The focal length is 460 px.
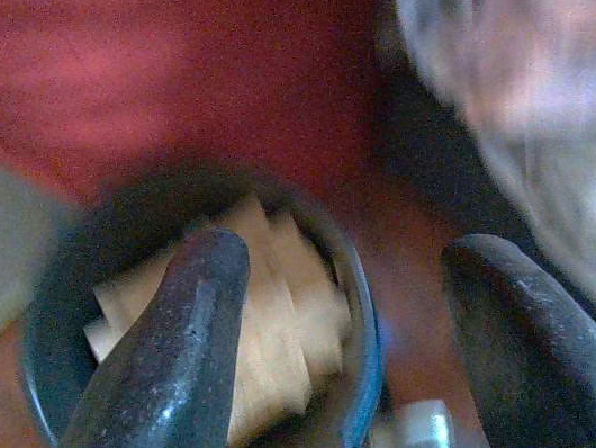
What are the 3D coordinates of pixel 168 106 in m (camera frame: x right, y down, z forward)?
(-0.101, -0.092, 0.357)

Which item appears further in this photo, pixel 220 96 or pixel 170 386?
pixel 220 96

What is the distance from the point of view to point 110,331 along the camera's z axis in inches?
18.90

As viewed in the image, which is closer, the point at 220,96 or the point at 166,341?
the point at 166,341

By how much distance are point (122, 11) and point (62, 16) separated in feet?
0.102

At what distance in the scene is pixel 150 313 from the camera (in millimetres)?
69

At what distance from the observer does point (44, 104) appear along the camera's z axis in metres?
0.302

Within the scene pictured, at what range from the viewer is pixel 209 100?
0.380m

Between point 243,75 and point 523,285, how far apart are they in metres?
0.345

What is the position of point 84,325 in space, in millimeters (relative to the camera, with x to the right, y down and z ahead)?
(-216, 103, 463)

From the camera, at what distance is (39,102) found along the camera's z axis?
300 millimetres

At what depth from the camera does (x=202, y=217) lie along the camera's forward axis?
48.7cm

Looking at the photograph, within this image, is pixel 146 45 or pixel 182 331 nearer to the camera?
pixel 182 331

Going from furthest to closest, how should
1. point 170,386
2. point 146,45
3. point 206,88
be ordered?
point 206,88, point 146,45, point 170,386

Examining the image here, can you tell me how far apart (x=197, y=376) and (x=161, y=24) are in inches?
10.88

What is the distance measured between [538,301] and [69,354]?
0.459m

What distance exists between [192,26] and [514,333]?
0.972ft

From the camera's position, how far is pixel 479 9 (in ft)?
0.833

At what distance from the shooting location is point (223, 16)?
315 millimetres

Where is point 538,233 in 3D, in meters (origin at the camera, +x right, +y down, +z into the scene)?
(0.229, 0.009, 0.424)

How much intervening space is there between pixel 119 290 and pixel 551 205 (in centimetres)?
43.5

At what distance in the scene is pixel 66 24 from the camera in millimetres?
252

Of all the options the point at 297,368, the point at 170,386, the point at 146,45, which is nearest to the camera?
the point at 170,386
